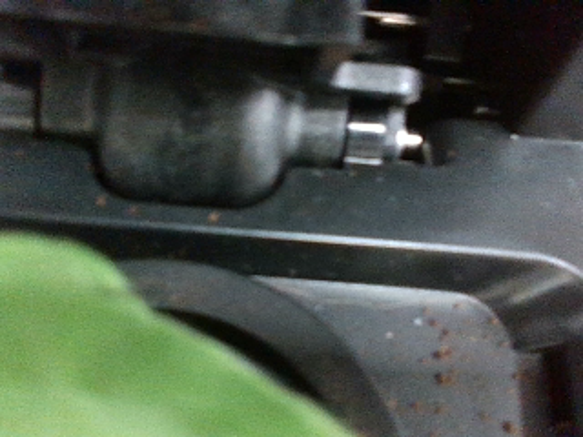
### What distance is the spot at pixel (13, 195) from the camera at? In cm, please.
6.5 centimeters

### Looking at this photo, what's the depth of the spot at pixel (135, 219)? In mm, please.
65 millimeters

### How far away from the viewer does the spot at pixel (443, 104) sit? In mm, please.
87 millimeters

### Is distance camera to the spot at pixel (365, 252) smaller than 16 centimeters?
yes

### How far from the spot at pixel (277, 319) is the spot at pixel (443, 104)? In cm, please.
4.5 centimeters

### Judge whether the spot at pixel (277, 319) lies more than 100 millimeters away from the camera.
no

